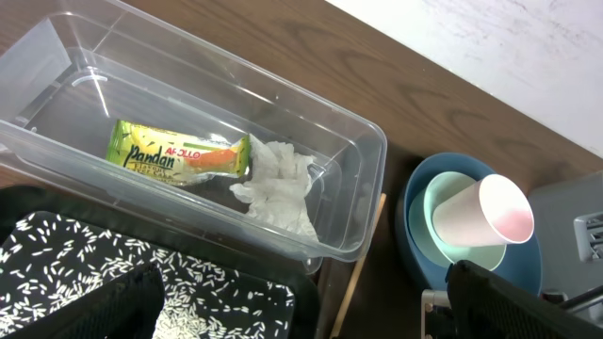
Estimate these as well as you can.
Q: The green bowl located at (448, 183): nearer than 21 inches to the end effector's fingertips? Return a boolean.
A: true
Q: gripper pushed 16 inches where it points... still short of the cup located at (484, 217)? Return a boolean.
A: false
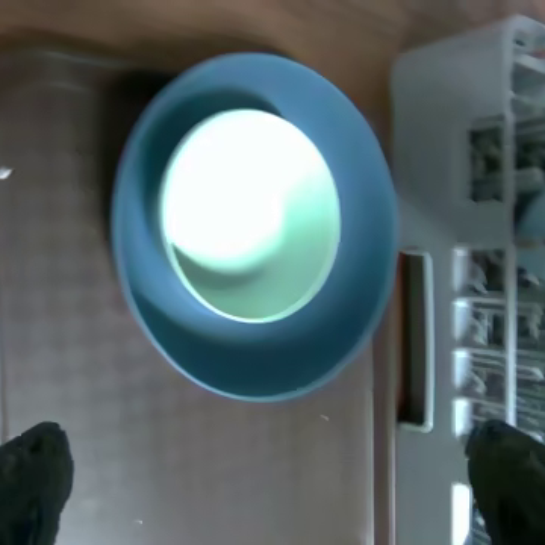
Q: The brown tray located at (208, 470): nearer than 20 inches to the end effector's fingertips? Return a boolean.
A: true
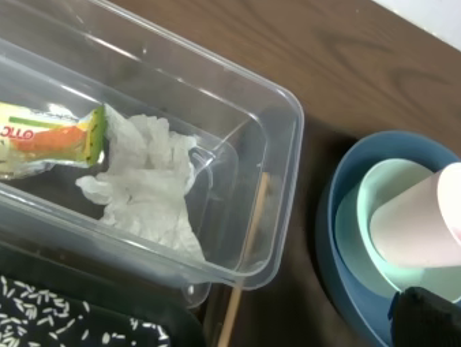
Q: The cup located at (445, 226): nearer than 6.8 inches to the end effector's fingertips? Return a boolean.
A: false
